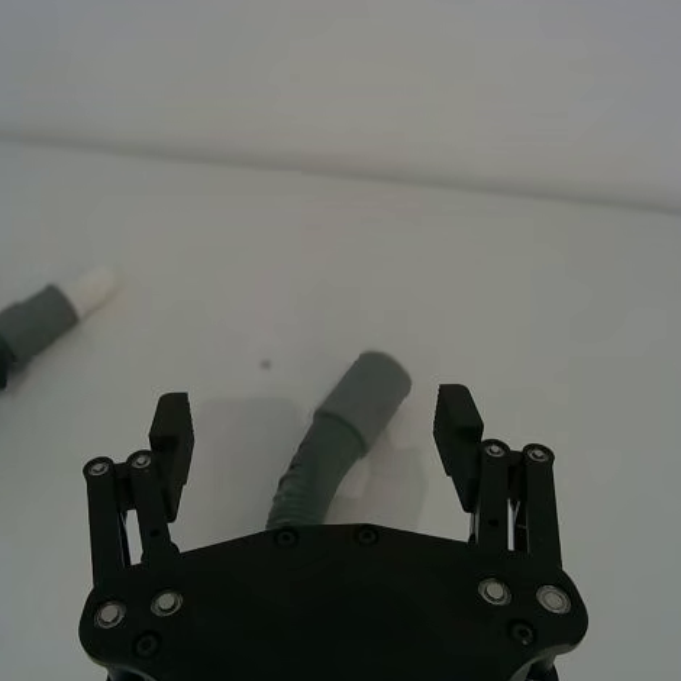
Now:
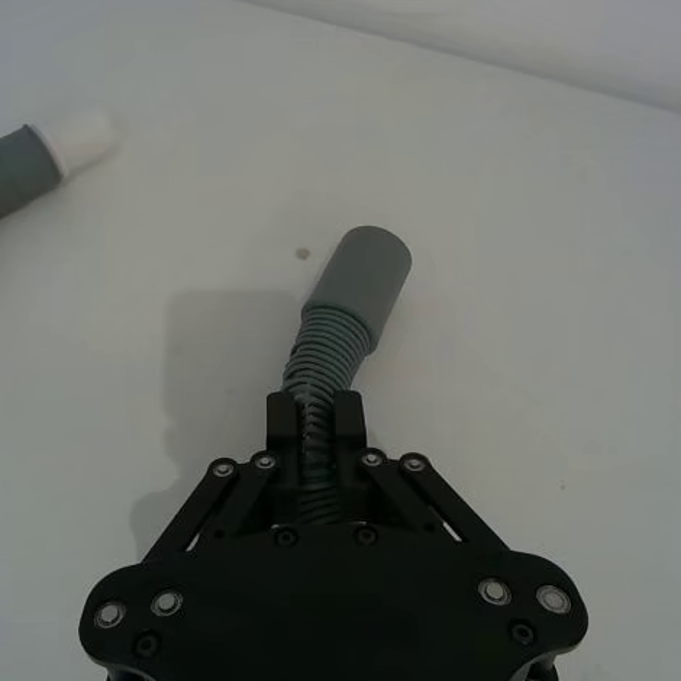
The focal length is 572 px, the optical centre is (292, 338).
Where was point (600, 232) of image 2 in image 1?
[475, 342]
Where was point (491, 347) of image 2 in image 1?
[402, 447]
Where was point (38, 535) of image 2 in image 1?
[70, 655]
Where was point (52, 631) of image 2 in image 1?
out of view
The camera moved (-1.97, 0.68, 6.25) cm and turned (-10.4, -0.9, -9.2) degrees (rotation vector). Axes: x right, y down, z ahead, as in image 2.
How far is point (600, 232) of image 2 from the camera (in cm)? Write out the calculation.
In image 1: (475, 342)
Lens distortion: small
Corrected for the turn = (475, 342) rotated by (10.4, 0.9, 9.2) degrees = (492, 268)
Parallax in x = 492 − 600 = -108 px
Pixels from centre = 492 − 292 = 200 px
Depth = (focal length × move right − pixels from centre × move ahead) ÷ parallax = (572 × (-1.97) − 200 × 6.25) ÷ (-108) = (-1126.84 − 1250) ÷ (-108) = -2376.84 ÷ (-108) = 22.0 cm
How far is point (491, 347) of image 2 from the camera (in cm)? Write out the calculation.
In image 1: (402, 447)
Lens distortion: small
Corrected for the turn = (402, 447) rotated by (10.4, 0.9, 9.2) degrees = (399, 359)
Parallax in x = 399 − 491 = -92 px
Pixels from centre = 399 − 292 = 107 px
Depth = (focal length × move right − pixels from centre × move ahead) ÷ parallax = (572 × (-1.97) − 107 × 6.25) ÷ (-92) = (-1126.84 − 668.75) ÷ (-92) = -1795.59 ÷ (-92) = 19.5 cm
